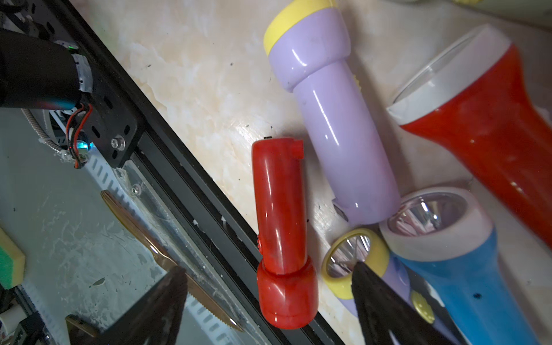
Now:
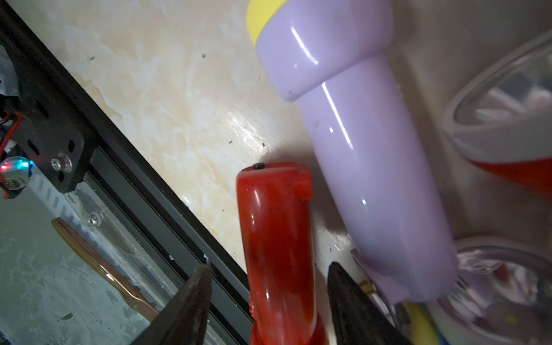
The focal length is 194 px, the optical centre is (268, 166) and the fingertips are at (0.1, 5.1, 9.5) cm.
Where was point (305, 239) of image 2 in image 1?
[299, 191]
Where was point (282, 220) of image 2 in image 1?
[283, 174]
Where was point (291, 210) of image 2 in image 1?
[288, 167]
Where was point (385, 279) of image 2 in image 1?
[351, 209]
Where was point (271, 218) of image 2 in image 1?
[275, 173]
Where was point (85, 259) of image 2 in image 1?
[124, 224]
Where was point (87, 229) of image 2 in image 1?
[129, 198]
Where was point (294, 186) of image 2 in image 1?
[291, 149]
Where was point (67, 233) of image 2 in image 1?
[113, 202]
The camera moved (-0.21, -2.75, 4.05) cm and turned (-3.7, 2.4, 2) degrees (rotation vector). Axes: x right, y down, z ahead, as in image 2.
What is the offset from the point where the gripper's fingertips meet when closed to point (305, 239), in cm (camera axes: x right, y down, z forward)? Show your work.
In image 1: (299, 191)
Lens distortion: small
Without the rotation = (299, 191) rotated by (3.7, -2.4, -2) degrees = (291, 177)
Parallax in y = 177 − 239 = -62 px
Pixels from centre = 177 − 166 = 11 px
Depth = (focal length × move down − pixels from centre × move ahead) ÷ parallax = (194 × (-2.75) − 11 × 4.05) ÷ (-62) = (-533.5 − 44.55) ÷ (-62) = -578.05 ÷ (-62) = 9.3 cm
Right of the camera ≈ 1.8 cm
Down from the camera ≈ 3.3 cm
Offset = (right, down, depth) − fingertips = (1.8, 3.3, 9.3) − (0.1, 5.1, 9.5) = (1.7, -1.8, -0.2) cm
Would closing now pinch that exact spot? maybe
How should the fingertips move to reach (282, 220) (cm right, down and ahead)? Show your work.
In image 1: (283, 174)
Lens distortion: small
Without the rotation = (283, 174) rotated by (3.7, -2.4, -2) degrees = (275, 161)
Parallax in y = 161 − 220 = -59 px
Pixels from centre = 161 − 166 = -5 px
Depth = (focal length × move down − pixels from centre × move ahead) ÷ parallax = (194 × (-2.75) − (-5) × 4.05) ÷ (-59) = (-533.5 − (-20.25)) ÷ (-59) = -513.25 ÷ (-59) = 8.7 cm
Right of the camera = (x − centre x) × depth ÷ focal length = (282 − 268) × 8.7 ÷ 194 = 0.6 cm
Down from the camera = (y − centre y) × depth ÷ focal length = (220 − 166) × 8.7 ÷ 194 = 2.4 cm
Offset = (right, down, depth) − fingertips = (0.6, 2.4, 8.7) − (0.1, 5.1, 9.5) = (0.5, -2.7, -0.8) cm
Would closing now pinch that exact spot? no
